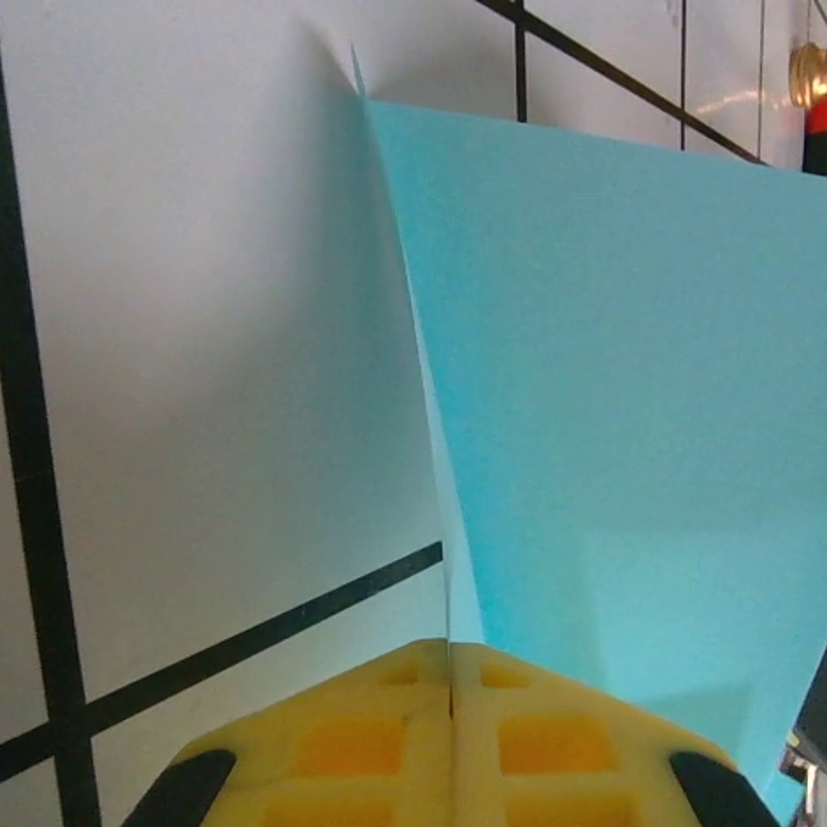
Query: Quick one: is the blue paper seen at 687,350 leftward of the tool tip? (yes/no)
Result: No
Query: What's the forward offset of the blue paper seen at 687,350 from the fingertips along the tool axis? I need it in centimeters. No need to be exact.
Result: 4
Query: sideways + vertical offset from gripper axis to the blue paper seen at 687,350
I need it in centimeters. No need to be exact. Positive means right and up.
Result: (4, 3)
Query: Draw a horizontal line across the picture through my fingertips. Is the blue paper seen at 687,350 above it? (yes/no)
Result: Yes
